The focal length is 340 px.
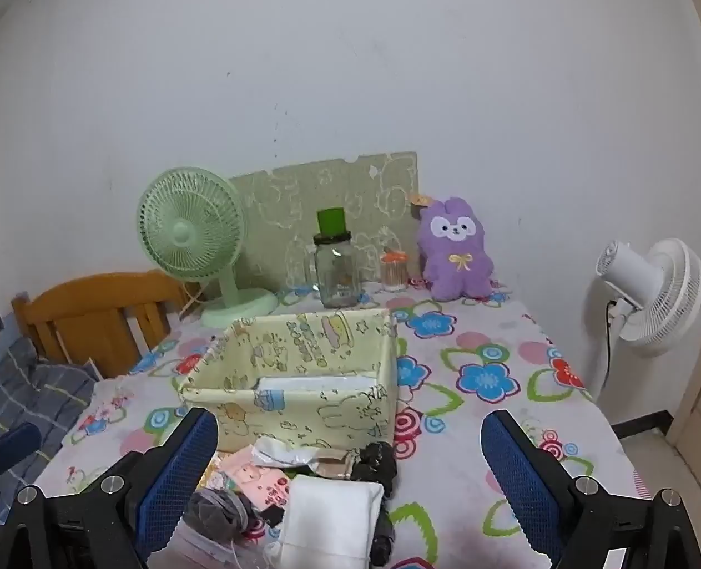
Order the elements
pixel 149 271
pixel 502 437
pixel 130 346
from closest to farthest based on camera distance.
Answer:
pixel 502 437, pixel 149 271, pixel 130 346

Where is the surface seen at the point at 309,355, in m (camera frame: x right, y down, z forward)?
(-0.049, 0.085, 0.402)

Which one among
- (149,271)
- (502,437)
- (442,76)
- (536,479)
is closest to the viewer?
(536,479)

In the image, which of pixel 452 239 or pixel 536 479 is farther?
pixel 452 239

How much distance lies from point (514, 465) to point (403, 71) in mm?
735

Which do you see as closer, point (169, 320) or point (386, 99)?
point (386, 99)

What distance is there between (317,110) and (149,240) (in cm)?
42.3

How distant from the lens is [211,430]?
0.322 ft

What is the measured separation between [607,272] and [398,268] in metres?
0.452

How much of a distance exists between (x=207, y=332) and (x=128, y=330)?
1.503ft

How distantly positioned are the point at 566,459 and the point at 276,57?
33.14 inches

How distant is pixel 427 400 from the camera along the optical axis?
14.81 inches

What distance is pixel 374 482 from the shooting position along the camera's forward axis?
232mm

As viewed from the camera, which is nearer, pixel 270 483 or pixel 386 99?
pixel 270 483

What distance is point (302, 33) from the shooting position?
0.589m

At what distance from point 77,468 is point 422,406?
0.424 metres

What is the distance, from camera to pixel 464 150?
2.176ft

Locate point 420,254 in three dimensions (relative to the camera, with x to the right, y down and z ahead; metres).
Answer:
(0.154, -0.067, 0.745)

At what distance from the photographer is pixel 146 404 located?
0.384m

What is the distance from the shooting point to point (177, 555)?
0.187 meters

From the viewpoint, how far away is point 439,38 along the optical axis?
0.578m

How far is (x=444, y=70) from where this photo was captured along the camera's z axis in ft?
1.985

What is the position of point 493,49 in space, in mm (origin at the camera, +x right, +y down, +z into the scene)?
(310, -527, 574)
